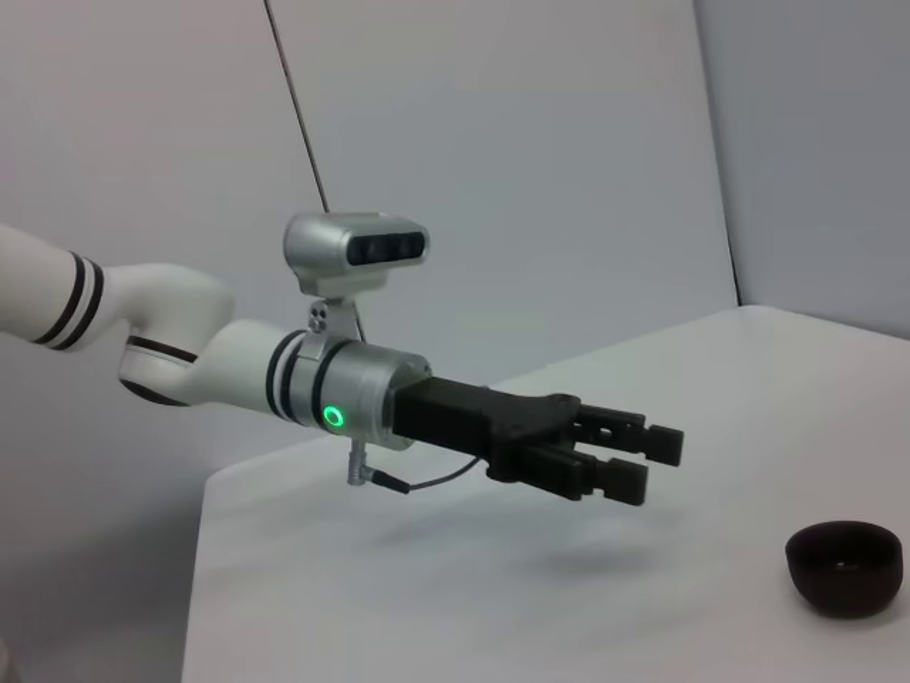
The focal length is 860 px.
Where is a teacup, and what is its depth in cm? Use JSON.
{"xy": [846, 568], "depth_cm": 41.3}
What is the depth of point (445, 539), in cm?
57.3
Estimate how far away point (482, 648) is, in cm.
45.0
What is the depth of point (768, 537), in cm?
48.9
